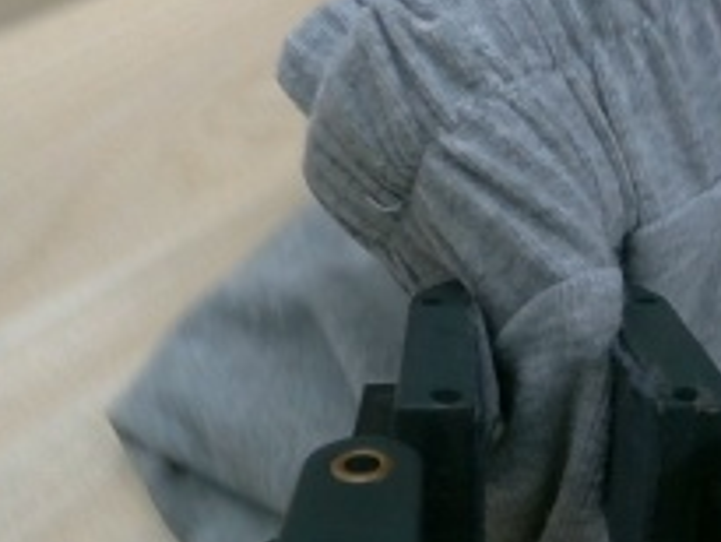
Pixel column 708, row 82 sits 110 mm from the camera.
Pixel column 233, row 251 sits 186 mm from the camera.
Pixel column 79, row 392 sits 166 mm from the camera.
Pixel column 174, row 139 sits 212 mm from the camera.
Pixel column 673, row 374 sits 77 mm from the camera.
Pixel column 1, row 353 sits 174 mm from the camera.
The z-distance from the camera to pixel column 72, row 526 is 148 mm.
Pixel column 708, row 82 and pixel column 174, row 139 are 144 mm apart.
